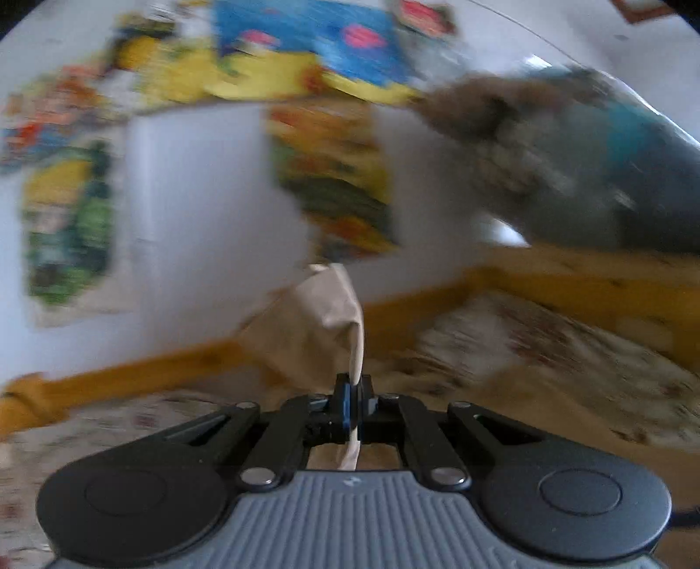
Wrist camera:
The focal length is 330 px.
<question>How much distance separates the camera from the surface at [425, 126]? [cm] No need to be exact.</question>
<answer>72 centimetres, roughly.</answer>
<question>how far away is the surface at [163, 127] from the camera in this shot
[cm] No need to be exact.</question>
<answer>Approximately 51 centimetres.</answer>
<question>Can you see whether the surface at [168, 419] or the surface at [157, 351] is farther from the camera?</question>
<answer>The surface at [157, 351], I'd say.</answer>
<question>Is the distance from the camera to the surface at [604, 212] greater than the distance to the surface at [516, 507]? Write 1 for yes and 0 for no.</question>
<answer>1</answer>
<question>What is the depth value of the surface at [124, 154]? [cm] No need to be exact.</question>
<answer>About 48 centimetres from the camera.</answer>
